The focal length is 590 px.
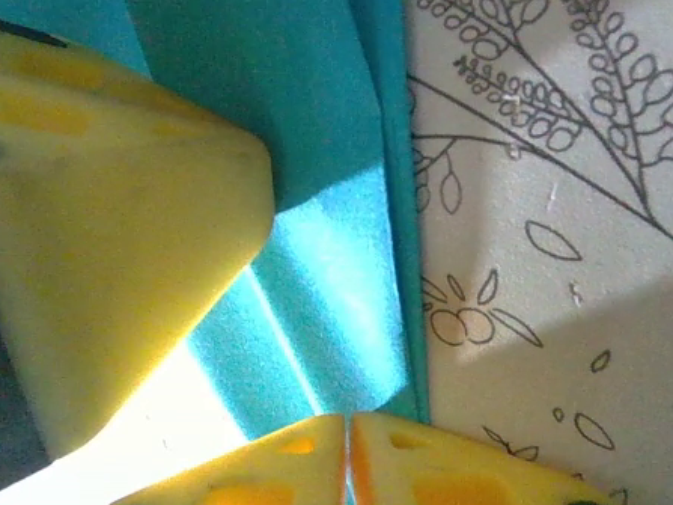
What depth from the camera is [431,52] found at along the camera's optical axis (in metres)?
0.06

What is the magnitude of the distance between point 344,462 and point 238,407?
0.133 feet

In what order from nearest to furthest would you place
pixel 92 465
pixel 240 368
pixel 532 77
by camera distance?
pixel 532 77, pixel 240 368, pixel 92 465

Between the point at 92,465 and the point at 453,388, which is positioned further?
the point at 92,465

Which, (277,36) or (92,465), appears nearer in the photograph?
(277,36)

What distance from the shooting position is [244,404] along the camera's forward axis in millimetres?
112

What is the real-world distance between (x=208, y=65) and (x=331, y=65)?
0.070ft

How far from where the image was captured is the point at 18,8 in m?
0.11

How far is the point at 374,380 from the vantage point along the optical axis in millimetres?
85

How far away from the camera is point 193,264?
0.232 ft

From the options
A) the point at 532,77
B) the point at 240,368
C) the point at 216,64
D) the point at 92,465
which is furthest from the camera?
the point at 92,465

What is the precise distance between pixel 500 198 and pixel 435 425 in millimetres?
36

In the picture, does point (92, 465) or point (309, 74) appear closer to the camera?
point (309, 74)

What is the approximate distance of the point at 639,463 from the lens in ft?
0.22

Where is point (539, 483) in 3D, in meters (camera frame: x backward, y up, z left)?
(-0.068, -0.026, -0.023)

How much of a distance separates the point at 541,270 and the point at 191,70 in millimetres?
55

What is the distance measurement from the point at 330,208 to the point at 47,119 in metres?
0.03

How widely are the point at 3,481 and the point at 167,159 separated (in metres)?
0.04

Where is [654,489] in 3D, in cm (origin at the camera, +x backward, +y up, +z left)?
(-6.7, -2.7, -3.6)

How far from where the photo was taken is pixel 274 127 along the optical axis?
7.7 centimetres

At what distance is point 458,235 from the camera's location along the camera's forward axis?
7.0 cm

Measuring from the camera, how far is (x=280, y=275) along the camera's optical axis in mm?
88

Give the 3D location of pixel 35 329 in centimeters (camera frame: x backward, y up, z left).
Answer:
(-5.6, -0.7, 2.8)
